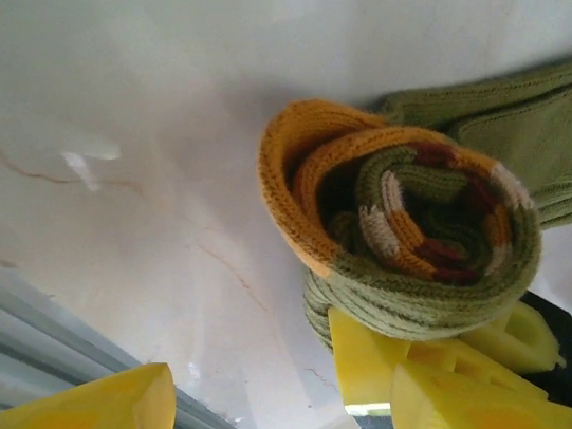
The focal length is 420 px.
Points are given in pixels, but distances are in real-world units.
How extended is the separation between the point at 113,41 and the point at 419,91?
0.074 meters

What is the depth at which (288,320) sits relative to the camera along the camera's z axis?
0.186m

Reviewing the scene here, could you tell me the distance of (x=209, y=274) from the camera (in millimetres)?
137

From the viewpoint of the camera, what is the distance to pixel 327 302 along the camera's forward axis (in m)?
0.142

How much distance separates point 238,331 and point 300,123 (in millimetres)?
114

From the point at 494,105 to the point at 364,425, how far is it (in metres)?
0.106

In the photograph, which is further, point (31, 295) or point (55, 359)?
point (55, 359)

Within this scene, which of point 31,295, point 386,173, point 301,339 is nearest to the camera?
point 386,173

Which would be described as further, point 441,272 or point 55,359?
point 55,359

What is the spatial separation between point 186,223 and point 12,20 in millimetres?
62

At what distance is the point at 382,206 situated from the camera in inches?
3.32

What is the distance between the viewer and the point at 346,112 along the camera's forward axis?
0.313ft

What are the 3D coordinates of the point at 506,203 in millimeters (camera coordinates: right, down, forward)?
(46, -2, 88)

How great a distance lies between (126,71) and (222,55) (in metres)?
0.019

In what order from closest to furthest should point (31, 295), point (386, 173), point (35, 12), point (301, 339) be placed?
point (35, 12) < point (386, 173) < point (31, 295) < point (301, 339)

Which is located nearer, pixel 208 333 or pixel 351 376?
pixel 351 376

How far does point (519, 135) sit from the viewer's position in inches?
4.98

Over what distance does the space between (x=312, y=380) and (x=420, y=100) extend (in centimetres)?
21.3

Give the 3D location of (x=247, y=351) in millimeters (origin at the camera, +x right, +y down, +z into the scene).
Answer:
(-18, 66, 197)

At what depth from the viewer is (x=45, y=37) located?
0.069 m

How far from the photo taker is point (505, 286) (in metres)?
0.080

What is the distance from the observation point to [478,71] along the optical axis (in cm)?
11.1

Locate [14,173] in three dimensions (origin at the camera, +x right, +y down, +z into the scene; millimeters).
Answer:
(-57, -9, 85)
